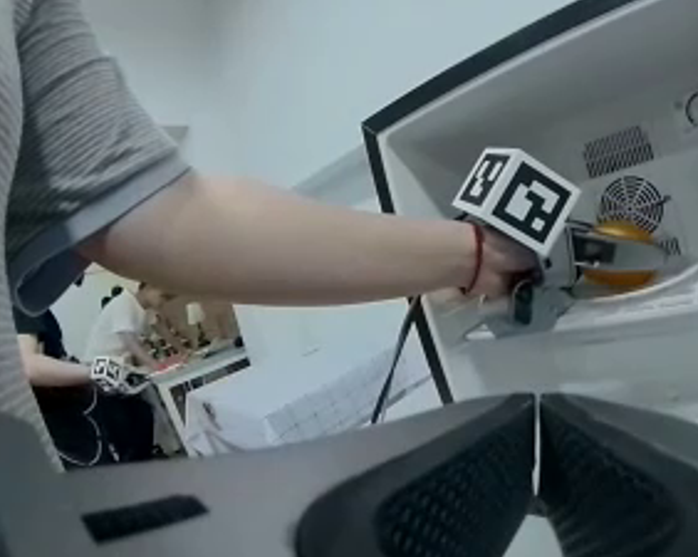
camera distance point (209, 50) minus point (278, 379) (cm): 107.2
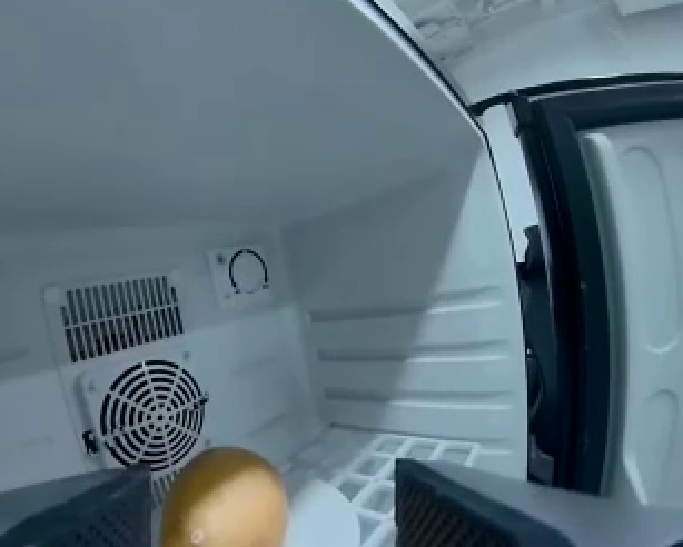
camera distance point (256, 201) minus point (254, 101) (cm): 12.5
